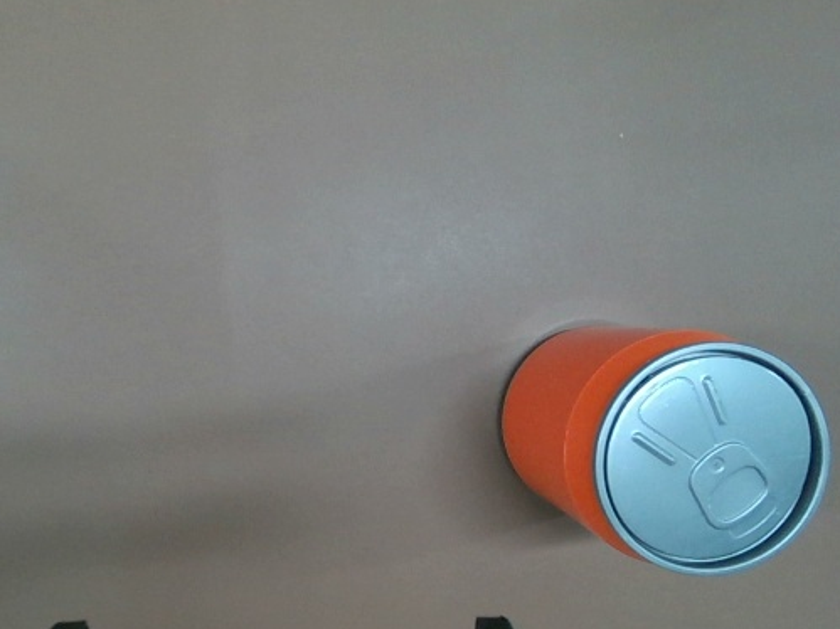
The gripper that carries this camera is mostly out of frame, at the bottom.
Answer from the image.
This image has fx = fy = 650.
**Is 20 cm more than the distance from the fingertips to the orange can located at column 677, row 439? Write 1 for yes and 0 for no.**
0

